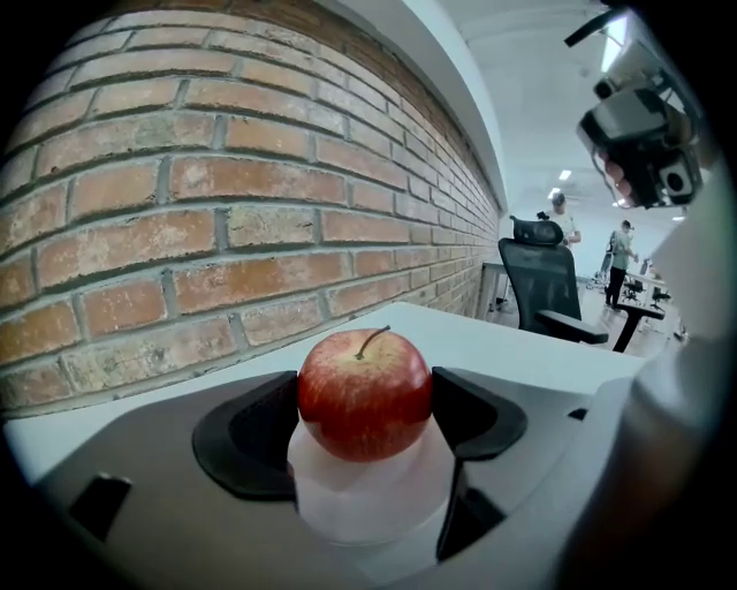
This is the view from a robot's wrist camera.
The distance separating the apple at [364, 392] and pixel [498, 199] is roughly 2456 millimetres.
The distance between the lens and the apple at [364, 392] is 72 millimetres.
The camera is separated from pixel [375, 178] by 283 millimetres.
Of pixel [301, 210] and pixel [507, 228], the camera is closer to pixel [301, 210].
